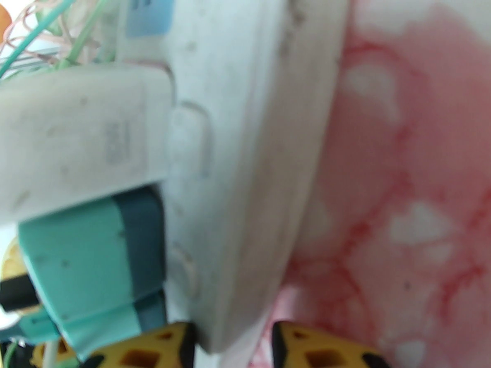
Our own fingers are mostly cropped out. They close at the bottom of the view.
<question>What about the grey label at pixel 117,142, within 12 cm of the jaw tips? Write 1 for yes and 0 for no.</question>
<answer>1</answer>
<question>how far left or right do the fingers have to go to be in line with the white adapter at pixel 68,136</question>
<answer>I'd say 3.7 cm left.</answer>
